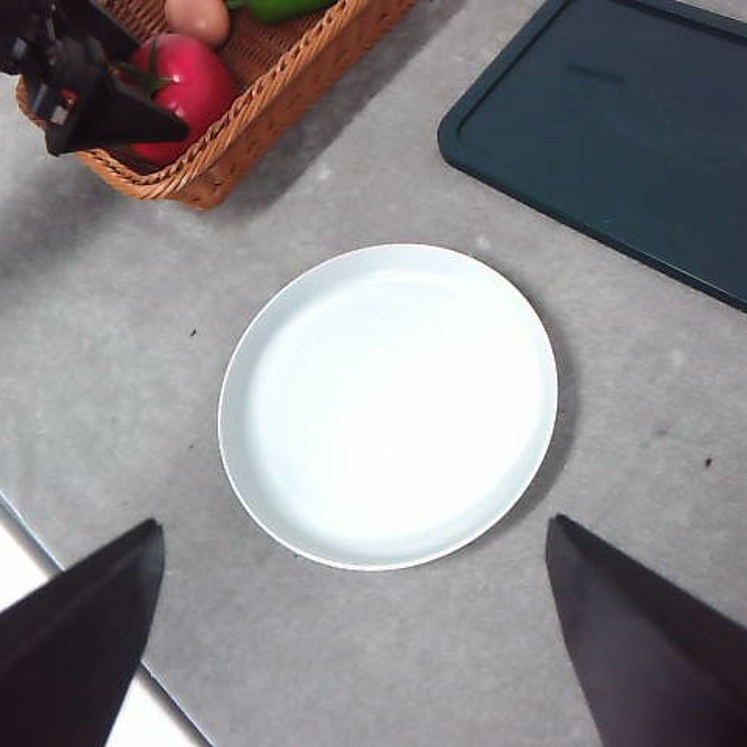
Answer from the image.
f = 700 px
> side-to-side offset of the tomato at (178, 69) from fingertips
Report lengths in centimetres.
11.4 cm to the left
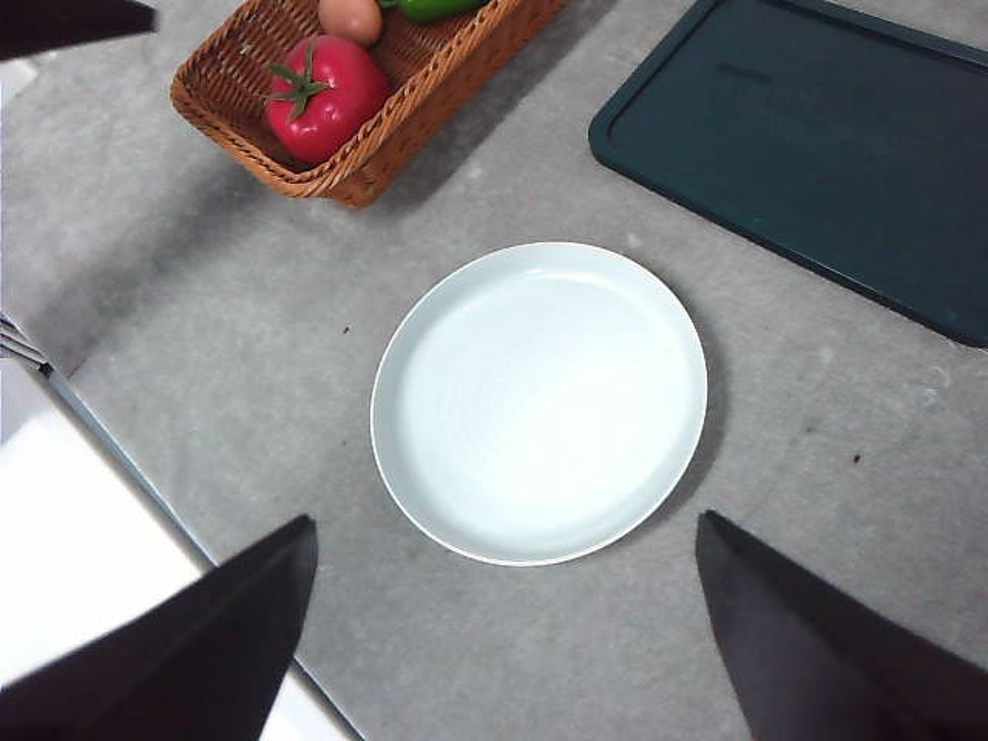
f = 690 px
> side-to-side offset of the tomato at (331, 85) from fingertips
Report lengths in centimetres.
11.4 cm to the left
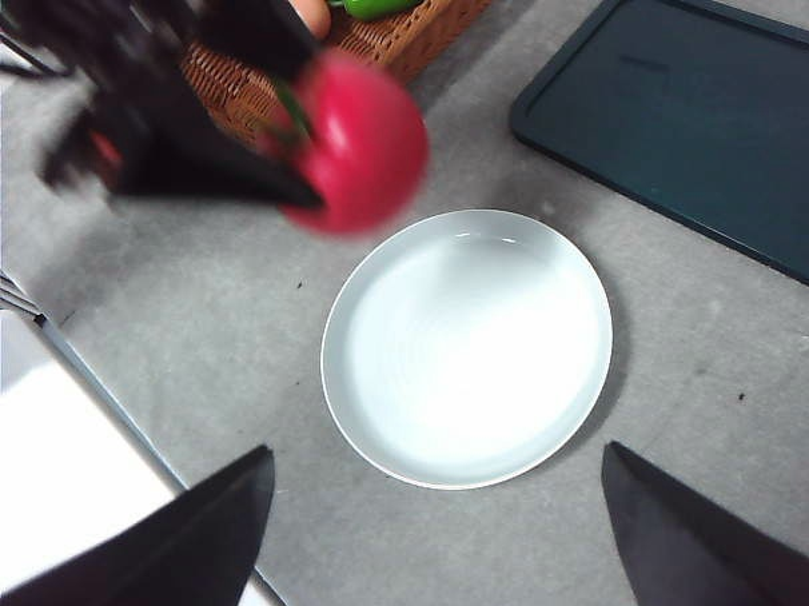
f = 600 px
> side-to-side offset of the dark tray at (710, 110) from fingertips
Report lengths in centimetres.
18.2 cm to the right
